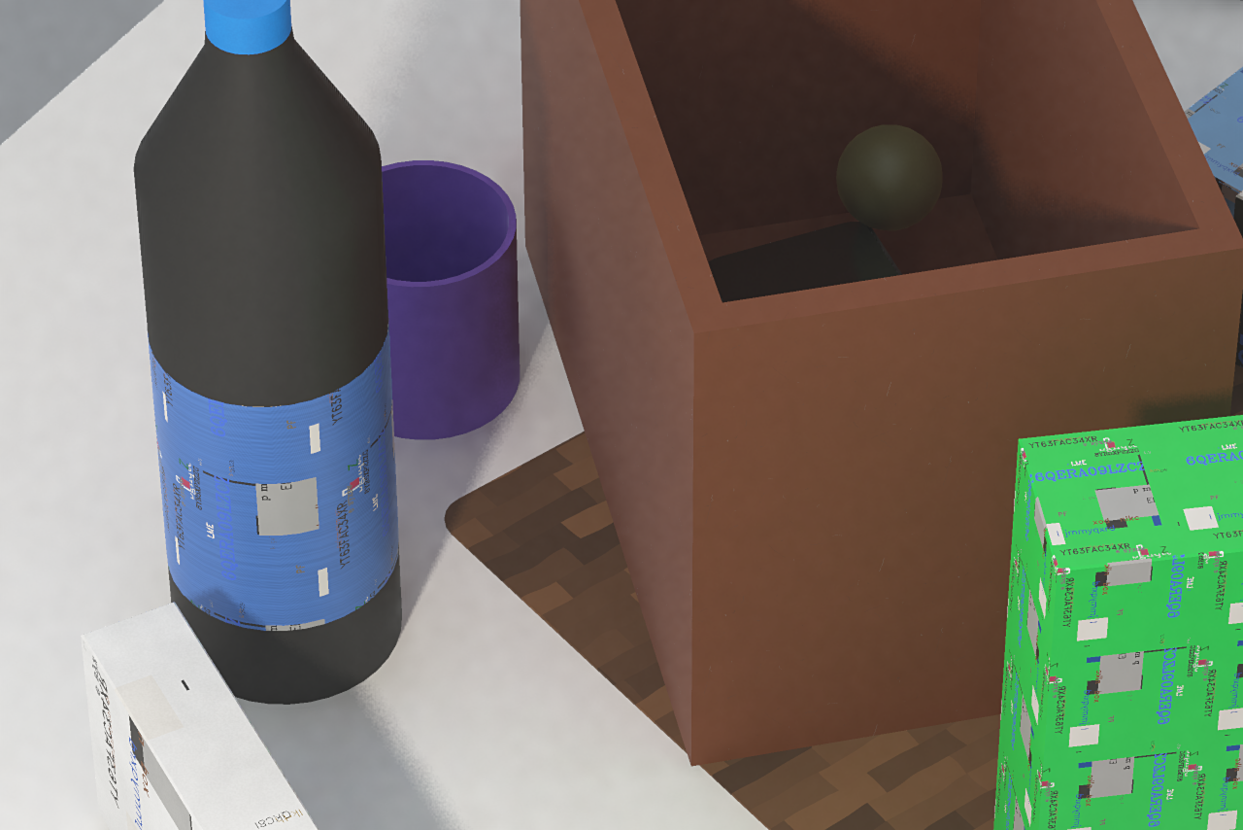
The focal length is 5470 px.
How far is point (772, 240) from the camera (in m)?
2.25
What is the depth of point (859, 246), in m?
2.19
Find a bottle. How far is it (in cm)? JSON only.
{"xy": [271, 363], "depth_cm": 195.0}
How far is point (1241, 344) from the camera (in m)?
2.19
